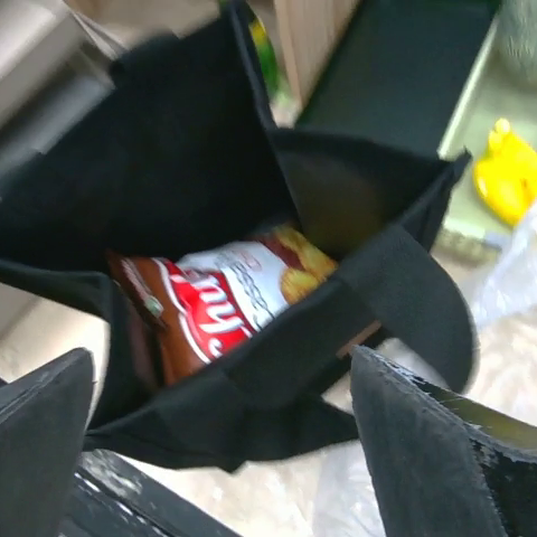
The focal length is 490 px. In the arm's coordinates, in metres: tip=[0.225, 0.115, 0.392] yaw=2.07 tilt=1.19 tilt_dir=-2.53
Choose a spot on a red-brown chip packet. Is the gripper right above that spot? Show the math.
Red-brown chip packet: at (224, 302)
Spot straight below the gripper: (287, 405)
Error right in the image ≈ -0.056 m
Error up in the image ≈ 0.086 m
Image right, in the arm's axes = (cos(yaw), sin(yaw)) = (cos(2.07), sin(2.07)) = (-0.479, 0.878)
Image up, in the arm's axes = (-sin(yaw), cos(yaw)) = (-0.878, -0.479)
Move = error right · image right + error up · image up = -0.056 · (-0.479, 0.878) + 0.086 · (-0.878, -0.479) = (-0.049, -0.090) m
Target = tip + move = (0.225, 0.115) + (-0.049, -0.090) = (0.176, 0.025) m
Distance to move = √((-0.049)² + (-0.090)²) = 0.102 m
Lined up (within 0.02 m)? 0.102 ≥ 0.02, so no
